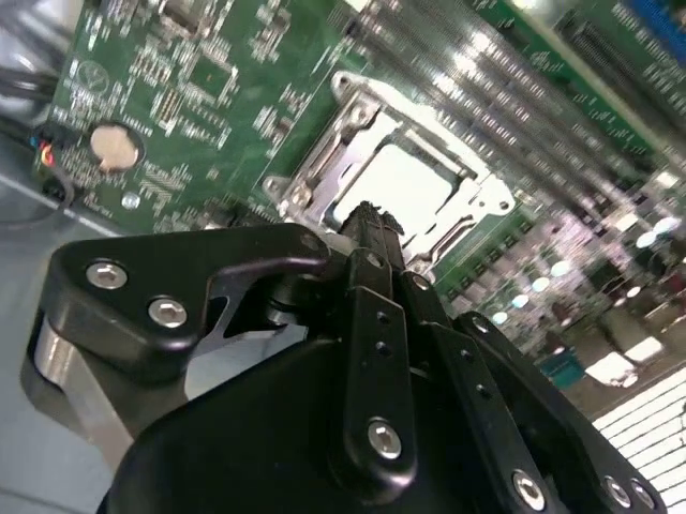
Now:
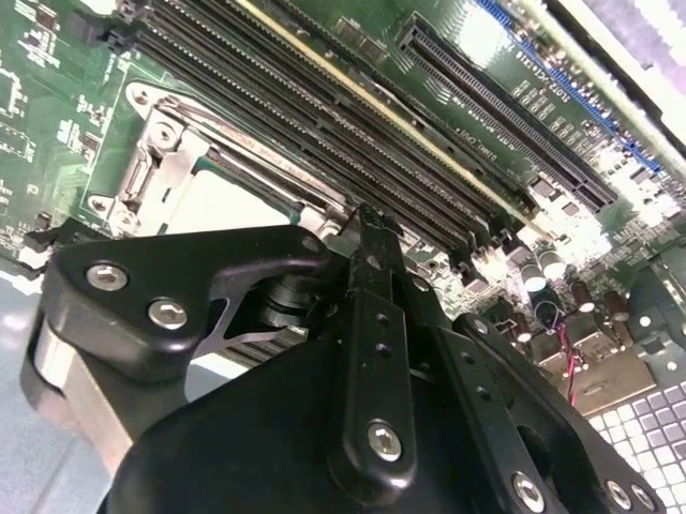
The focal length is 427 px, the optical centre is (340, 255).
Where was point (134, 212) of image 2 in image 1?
[311, 189]
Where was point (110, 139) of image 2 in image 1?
[301, 124]
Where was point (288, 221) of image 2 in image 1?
[449, 190]
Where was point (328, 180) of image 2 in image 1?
[483, 153]
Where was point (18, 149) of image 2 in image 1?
[214, 135]
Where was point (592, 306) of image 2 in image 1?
out of view
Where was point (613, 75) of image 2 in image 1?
out of view
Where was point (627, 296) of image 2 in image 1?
out of view
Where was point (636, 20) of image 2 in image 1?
out of view
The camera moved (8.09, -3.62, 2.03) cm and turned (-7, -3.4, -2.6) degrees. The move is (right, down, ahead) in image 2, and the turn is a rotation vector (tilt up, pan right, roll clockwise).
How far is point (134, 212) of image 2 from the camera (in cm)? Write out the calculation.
Match in image 1: (311, 189)
Lens distortion: small
With the camera's turn undone = (311, 189) rotated by (7, 3.4, 2.6) degrees = (340, 134)
Shift in x = 340 - 134 = 206 px
Pixels from centre = 340 - 340 = 0 px
Depth = (focal length × move right - pixels from centre × move ahead) / shift = (427 × 8.09 - 0 × 2.03) / 206 = (3454.43 - 0) / 206 = 3454.43 / 206 = 16.8 cm
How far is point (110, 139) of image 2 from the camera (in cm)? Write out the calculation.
Match in image 1: (301, 124)
Lens distortion: small
With the camera's turn undone = (301, 124) rotated by (7, 3.4, 2.6) degrees = (333, 64)
Shift in x = 333 - 110 = 223 px
Pixels from centre = 333 - 340 = -7 px
Depth = (focal length × move right - pixels from centre × move ahead) / shift = (427 × 8.09 - (-7) × 2.03) / 223 = (3454.43 - (-14.21)) / 223 = 3468.64 / 223 = 15.6 cm
